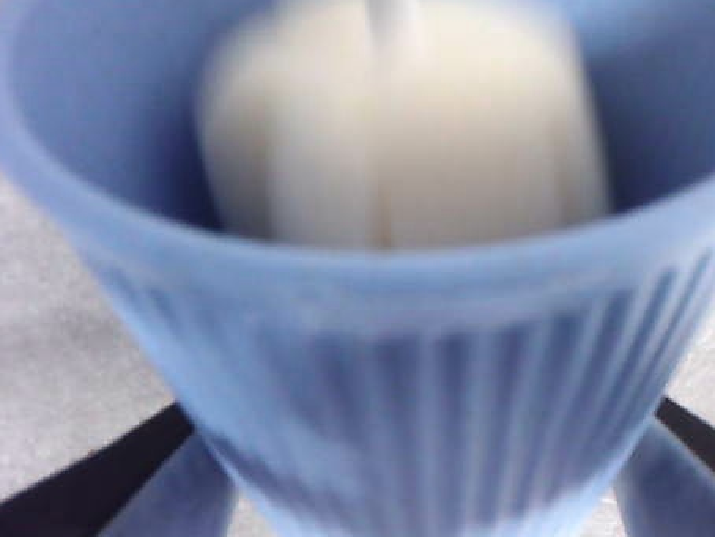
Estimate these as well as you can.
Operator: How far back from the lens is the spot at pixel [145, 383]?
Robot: 8.0 inches
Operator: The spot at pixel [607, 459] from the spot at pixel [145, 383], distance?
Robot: 5.8 inches
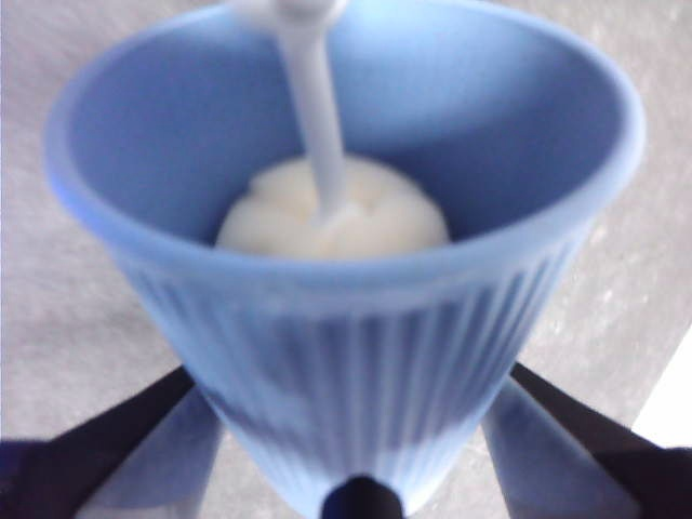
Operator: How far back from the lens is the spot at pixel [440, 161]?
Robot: 4.6 inches
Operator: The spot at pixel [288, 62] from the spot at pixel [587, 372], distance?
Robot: 19.2 inches
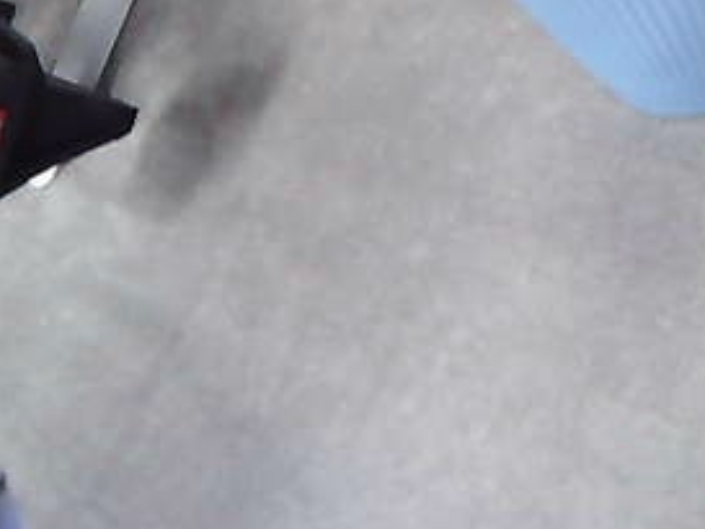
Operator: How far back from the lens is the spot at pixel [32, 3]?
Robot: 20.1 inches
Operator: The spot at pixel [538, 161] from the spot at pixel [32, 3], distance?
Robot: 9.8 inches
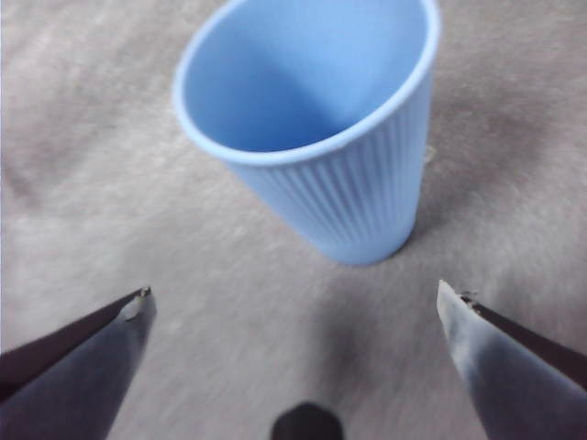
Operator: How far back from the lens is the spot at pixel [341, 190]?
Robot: 4.9 inches
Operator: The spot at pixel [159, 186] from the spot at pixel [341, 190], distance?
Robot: 6.9 inches
